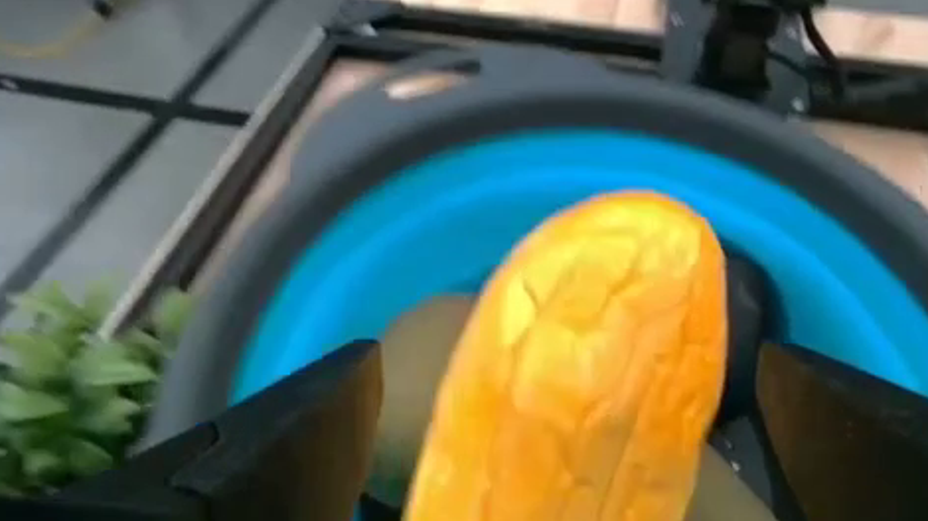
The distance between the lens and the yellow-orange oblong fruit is 0.116 metres.
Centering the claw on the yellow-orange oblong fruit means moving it 0.000 metres left and 0.010 metres down.
